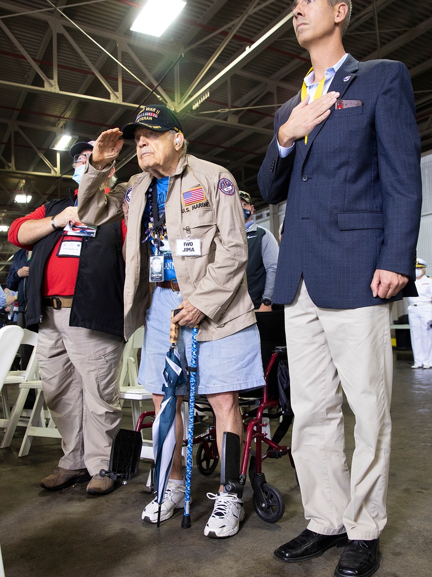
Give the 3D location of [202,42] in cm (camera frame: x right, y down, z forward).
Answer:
(-21, -388, 818)

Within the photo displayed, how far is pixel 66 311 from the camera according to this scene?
289cm

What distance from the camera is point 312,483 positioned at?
1849mm

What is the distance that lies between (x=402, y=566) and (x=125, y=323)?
1431 mm

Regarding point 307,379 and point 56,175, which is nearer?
point 307,379

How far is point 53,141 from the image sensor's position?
11.9 meters

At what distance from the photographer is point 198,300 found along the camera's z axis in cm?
216

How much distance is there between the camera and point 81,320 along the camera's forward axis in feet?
9.10

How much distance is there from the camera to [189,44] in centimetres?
860

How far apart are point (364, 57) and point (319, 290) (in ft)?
28.6

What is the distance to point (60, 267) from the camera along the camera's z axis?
2.92 metres

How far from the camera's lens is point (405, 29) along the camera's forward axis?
25.5 feet

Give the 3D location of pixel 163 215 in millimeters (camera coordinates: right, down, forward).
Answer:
(-235, -330, 2369)

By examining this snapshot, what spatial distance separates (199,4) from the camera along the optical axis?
7.50 meters

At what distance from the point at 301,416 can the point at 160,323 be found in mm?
843

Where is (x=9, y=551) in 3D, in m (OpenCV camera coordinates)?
(-0.79, 1.00, 2.06)

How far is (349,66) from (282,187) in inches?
18.9

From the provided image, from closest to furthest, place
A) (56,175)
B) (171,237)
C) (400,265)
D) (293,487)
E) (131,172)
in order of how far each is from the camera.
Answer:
(400,265), (171,237), (293,487), (56,175), (131,172)

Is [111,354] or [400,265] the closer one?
[400,265]

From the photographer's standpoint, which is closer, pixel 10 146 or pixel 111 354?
pixel 111 354

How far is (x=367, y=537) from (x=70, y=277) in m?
1.96

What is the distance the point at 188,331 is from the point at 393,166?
1128 millimetres

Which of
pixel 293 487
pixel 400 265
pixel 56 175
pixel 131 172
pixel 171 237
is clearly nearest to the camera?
pixel 400 265
